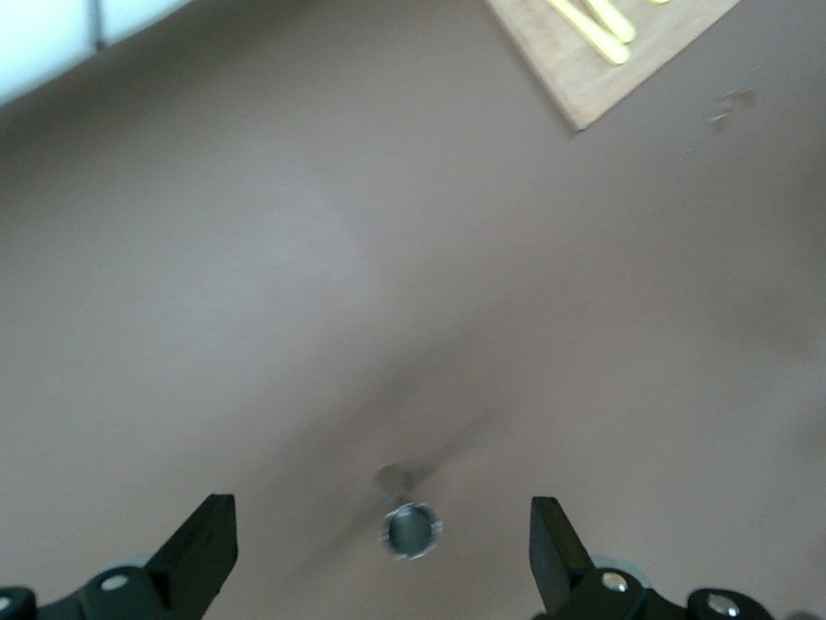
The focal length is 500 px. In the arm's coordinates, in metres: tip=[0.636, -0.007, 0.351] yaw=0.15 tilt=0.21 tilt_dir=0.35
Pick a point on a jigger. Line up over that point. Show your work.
Jigger: at (413, 530)
Spot straight below the gripper: (336, 361)
Offset right in the picture ≈ 0.077 m
Offset up in the picture ≈ -0.187 m
Picture right, in the arm's axes = (cos(yaw), sin(yaw)) = (cos(0.15), sin(0.15)) = (0.989, 0.149)
Picture up, in the arm's axes = (-sin(yaw), cos(yaw)) = (-0.149, 0.989)
Move = offset right × picture right + offset up × picture up = 0.077 × (0.989, 0.149) + (-0.187) × (-0.149, 0.989) = (0.104, -0.173) m
Goal = tip + move = (0.636, -0.007) + (0.104, -0.173) = (0.740, -0.180) m
Distance to move = √(0.104² + (-0.173)²) = 0.202 m
Lined up to begin with (within 0.02 m)? 0.202 ≥ 0.02, so no
